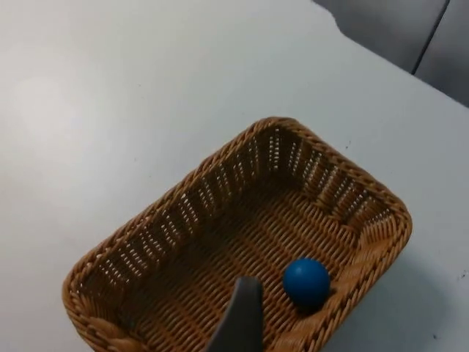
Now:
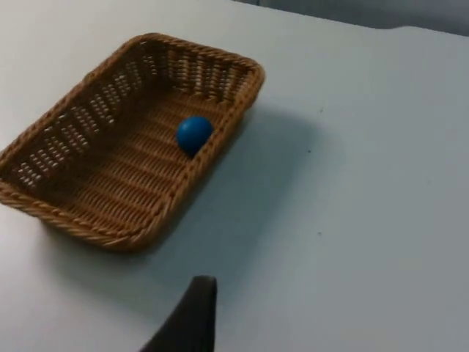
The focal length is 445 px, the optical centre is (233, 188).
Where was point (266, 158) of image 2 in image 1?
[380, 327]
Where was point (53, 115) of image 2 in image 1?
[155, 213]
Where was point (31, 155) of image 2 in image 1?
[122, 255]
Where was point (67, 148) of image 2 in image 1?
[161, 246]
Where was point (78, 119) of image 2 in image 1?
[182, 214]
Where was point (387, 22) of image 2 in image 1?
out of view
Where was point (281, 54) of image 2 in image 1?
[430, 169]
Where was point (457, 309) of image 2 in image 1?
out of view
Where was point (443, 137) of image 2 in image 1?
out of view
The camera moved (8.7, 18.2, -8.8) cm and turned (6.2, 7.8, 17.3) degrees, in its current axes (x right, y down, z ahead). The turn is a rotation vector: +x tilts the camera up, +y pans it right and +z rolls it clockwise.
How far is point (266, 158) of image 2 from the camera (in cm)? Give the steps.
Match in image 1: (380, 327)
Lens distortion: small
Corrected for the turn = (380, 327) rotated by (-6.2, -7.8, -17.3) degrees = (361, 333)
Parallax in y = 333 - 158 = 175 px
Pixels from centre = 333 - 188 = 145 px
Depth = (focal length * move down - pixels from centre * move ahead) / parallax = (445 * 18.2 - 145 * (-8.8)) / 175 = (8099 - (-1276)) / 175 = 9375 / 175 = 53.6 cm
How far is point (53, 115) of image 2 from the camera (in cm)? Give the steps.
Match in image 1: (155, 213)
Lens distortion: small
Corrected for the turn = (155, 213) rotated by (-6.2, -7.8, -17.3) degrees = (109, 295)
Parallax in y = 295 - 115 = 180 px
Pixels from centre = 295 - 188 = 107 px
Depth = (focal length * move down - pixels from centre * move ahead) / parallax = (445 * 18.2 - 107 * (-8.8)) / 180 = (8099 - (-941.6)) / 180 = 9040.6 / 180 = 50.2 cm
